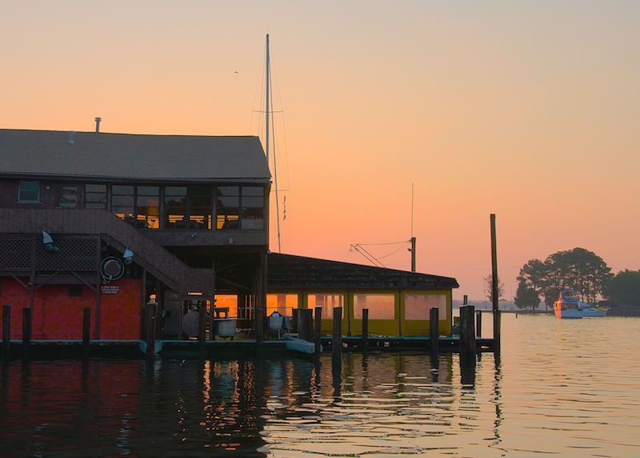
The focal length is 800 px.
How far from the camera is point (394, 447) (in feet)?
50.0

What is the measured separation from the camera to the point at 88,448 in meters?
14.9

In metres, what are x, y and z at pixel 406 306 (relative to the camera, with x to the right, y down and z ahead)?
(4.77, 4.24, 44.16)

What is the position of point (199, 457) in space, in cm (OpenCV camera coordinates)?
(-212, 402, 1414)

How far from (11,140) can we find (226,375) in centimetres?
2149

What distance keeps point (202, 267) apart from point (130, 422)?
24824mm

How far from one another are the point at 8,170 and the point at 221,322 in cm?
1226

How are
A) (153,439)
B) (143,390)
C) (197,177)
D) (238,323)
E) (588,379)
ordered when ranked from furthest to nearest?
1. (238,323)
2. (197,177)
3. (588,379)
4. (143,390)
5. (153,439)

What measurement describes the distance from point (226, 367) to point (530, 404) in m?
13.2

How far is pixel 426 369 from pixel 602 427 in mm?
13728

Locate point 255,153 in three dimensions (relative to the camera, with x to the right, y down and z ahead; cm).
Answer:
(-339, -398, 4238)

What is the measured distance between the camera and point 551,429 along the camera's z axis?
17719 mm

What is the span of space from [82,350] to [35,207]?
8391mm

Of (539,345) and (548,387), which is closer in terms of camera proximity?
(548,387)

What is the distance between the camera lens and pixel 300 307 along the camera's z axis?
1751 inches

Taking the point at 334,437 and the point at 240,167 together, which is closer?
the point at 334,437

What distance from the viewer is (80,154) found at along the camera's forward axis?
4084cm

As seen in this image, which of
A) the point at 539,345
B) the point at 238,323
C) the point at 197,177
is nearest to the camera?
the point at 197,177

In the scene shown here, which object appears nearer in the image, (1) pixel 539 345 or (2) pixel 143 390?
(2) pixel 143 390

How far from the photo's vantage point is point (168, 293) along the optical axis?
131ft

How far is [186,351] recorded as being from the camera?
33844mm

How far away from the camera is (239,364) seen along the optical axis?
32500 mm

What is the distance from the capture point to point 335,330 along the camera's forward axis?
31.4m
